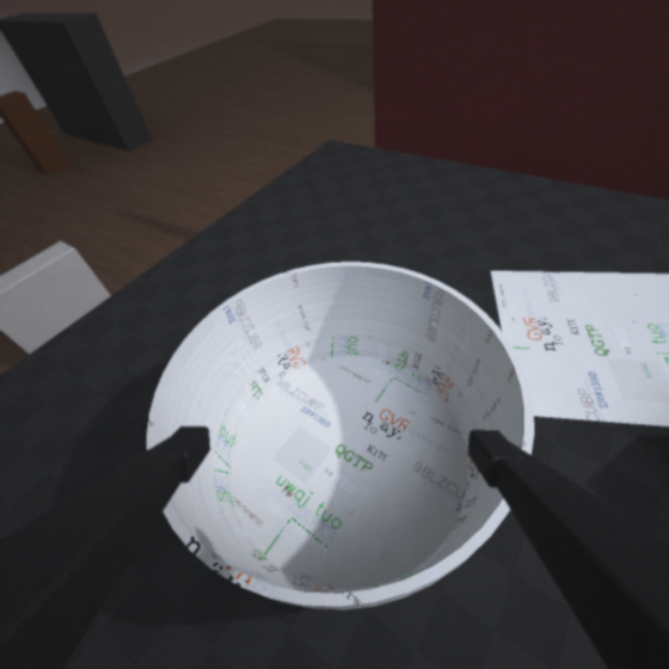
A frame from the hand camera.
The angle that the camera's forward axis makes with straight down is 41°.
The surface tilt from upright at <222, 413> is 10°.
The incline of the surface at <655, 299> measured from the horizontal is 0°.
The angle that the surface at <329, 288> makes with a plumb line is 3°.
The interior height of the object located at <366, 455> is 114 mm.
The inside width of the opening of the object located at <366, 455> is 243 mm.
